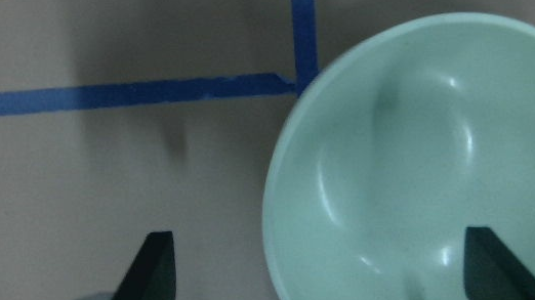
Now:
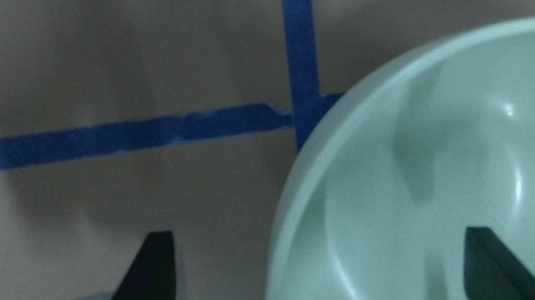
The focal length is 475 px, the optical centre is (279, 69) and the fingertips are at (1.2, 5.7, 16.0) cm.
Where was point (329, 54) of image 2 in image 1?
[325, 38]
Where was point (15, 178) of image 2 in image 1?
[89, 117]
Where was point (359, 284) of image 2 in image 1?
[343, 220]
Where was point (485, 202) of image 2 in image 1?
[443, 160]
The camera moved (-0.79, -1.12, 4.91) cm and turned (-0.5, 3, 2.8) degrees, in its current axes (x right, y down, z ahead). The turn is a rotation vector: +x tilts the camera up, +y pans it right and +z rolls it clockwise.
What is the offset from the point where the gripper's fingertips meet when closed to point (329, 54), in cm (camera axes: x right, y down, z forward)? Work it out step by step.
In image 1: (325, 38)
Lens distortion: small
With the camera's turn undone = (325, 38) rotated by (0.5, -3, -2.8) degrees = (298, 32)
Parallax in x = 298 - 329 = -31 px
Pixels from centre = 298 - 279 = 19 px
Depth = (focal length * move right - pixels from centre * move ahead) / parallax = (475 * (-0.79) - 19 * 4.91) / (-31) = (-375.25 - 93.29) / (-31) = -468.54 / (-31) = 15.1 cm
Right of the camera = (x - centre x) * depth / focal length = (329 - 279) * 15.1 / 475 = 1.6 cm
Down from the camera = (y - centre y) * depth / focal length = (54 - 69) * 15.1 / 475 = -0.5 cm
Offset = (right, down, depth) - fingertips = (1.6, -0.5, 15.1) - (1.2, 5.7, 16.0) = (0.4, -6.2, -0.9) cm
Between the fingers? no
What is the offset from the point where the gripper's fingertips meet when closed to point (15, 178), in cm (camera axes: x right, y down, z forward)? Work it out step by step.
In image 1: (89, 117)
Lens distortion: small
With the camera's turn undone = (89, 117) rotated by (0.5, -3, -2.8) degrees = (62, 124)
Parallax in y = 124 - 178 = -54 px
Pixels from centre = 124 - 69 = 55 px
Depth = (focal length * move down - pixels from centre * move ahead) / parallax = (475 * (-1.12) - 55 * 4.91) / (-54) = (-532 - 270.05) / (-54) = -802.05 / (-54) = 14.9 cm
Right of the camera = (x - centre x) * depth / focal length = (15 - 279) * 14.9 / 475 = -8.3 cm
Down from the camera = (y - centre y) * depth / focal length = (178 - 69) * 14.9 / 475 = 3.4 cm
Offset = (right, down, depth) - fingertips = (-8.3, 3.4, 14.9) - (1.2, 5.7, 16.0) = (-9.5, -2.3, -1.1) cm
Between the fingers? no
